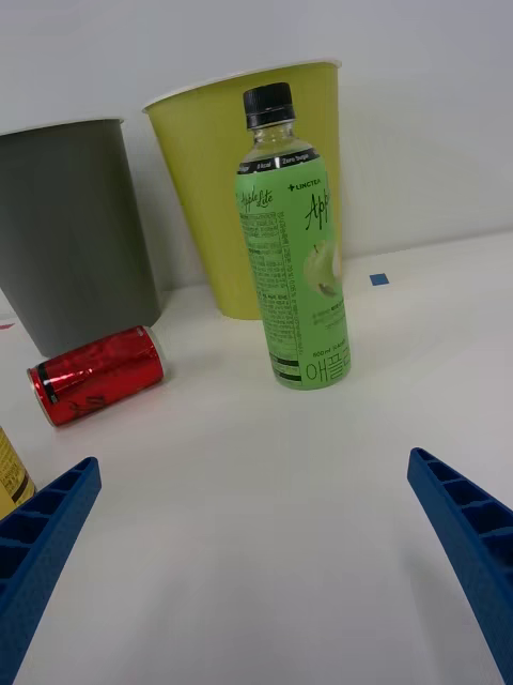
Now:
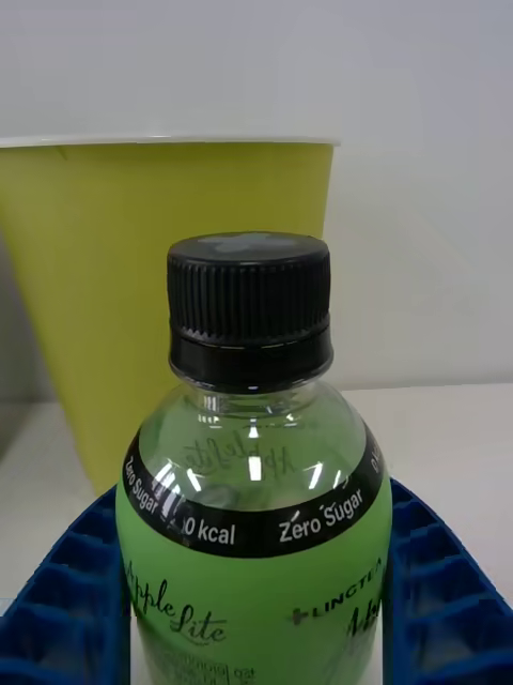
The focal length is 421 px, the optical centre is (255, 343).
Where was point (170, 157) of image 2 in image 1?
[247, 82]
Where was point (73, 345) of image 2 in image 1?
[207, 200]
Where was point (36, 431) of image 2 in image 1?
[178, 299]
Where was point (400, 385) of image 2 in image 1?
[427, 246]
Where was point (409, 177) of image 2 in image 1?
[407, 81]
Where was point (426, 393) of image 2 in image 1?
[446, 245]
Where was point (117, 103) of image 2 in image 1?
[205, 73]
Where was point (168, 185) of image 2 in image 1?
hidden
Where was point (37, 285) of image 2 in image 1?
[187, 169]
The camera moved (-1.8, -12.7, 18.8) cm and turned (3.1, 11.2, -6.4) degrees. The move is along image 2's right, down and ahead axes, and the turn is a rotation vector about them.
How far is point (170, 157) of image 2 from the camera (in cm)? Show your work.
Match in image 1: (247, 82)
Lens distortion: small
Without the rotation = (247, 82) rotated by (-3.1, -11.2, 6.4) degrees = (193, 105)
Disparity in y = 105 − 157 = -52 px
Pixels from centre = 105 − 343 = -238 px
Depth = (focal length × move down − pixels from centre × move ahead) / disparity = (421 × (-12.7) − (-238) × 18.8) / (-52) = (-5346.7 − (-4474.4)) / (-52) = -872.3 / (-52) = 16.8 cm
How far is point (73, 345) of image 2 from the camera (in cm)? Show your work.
Match in image 1: (207, 200)
Lens distortion: small
Without the rotation = (207, 200) rotated by (-3.1, -11.2, 6.4) degrees = (138, 211)
Disparity in y = 211 − 345 = -134 px
Pixels from centre = 211 − 343 = -132 px
Depth = (focal length × move down − pixels from centre × move ahead) / disparity = (421 × (-12.7) − (-132) × 18.8) / (-134) = (-5346.7 − (-2481.6)) / (-134) = -2865.1 / (-134) = 21.4 cm
